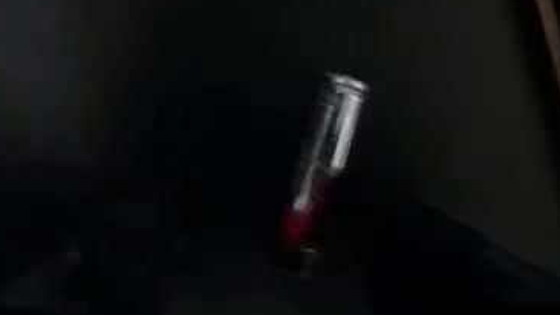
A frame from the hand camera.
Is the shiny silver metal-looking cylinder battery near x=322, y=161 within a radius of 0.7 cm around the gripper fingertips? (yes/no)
no

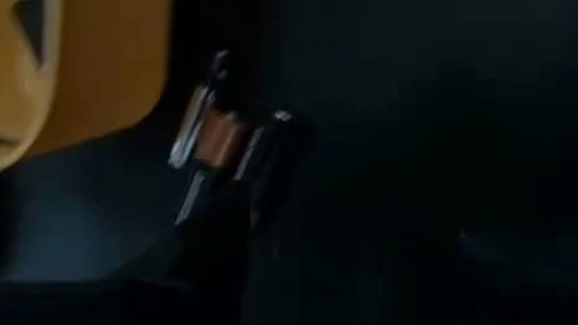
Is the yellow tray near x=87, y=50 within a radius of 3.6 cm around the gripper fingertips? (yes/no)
no

